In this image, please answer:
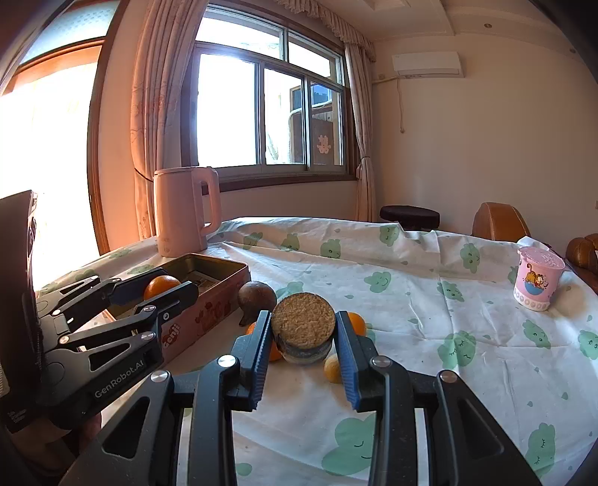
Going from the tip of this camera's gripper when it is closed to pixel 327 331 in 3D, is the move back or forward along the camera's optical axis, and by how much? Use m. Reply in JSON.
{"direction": "back", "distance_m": 0.022}

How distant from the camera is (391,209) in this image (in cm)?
204.3

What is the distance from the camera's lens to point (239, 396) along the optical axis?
0.064 metres

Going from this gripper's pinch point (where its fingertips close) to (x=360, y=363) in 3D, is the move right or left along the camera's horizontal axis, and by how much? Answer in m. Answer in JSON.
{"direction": "right", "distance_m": 0.020}

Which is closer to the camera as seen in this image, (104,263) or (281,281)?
(281,281)

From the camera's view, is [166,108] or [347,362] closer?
[347,362]

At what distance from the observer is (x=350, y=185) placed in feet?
7.555

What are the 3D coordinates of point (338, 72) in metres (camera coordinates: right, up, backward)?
(0.417, 2.075, -1.935)

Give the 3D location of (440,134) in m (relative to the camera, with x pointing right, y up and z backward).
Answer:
(1.473, 1.307, -1.840)

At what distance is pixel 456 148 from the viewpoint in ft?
5.850

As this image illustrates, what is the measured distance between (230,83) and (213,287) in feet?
5.300

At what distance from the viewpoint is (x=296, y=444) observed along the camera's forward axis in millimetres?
126

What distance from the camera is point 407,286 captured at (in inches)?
13.30

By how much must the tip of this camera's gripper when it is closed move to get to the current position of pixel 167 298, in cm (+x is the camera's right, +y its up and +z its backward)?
(-9.1, 0.9, -0.4)

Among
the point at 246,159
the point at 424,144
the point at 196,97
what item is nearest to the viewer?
the point at 196,97

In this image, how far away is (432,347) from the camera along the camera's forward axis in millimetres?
207

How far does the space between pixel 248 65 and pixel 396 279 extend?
1.808 m

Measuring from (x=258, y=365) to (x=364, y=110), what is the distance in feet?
8.400

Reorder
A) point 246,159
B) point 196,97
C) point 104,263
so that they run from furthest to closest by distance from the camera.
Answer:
1. point 246,159
2. point 196,97
3. point 104,263

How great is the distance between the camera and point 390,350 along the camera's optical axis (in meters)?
0.215

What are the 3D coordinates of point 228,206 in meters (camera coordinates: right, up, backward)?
(-0.462, 0.321, -1.370)

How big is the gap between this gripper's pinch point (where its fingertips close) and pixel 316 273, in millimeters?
276

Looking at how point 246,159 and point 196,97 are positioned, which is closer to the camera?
point 196,97

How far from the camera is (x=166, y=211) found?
18.56 inches

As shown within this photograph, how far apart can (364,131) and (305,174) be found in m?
0.893

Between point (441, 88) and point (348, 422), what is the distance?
2.831m

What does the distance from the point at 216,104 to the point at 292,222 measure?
126.6 cm
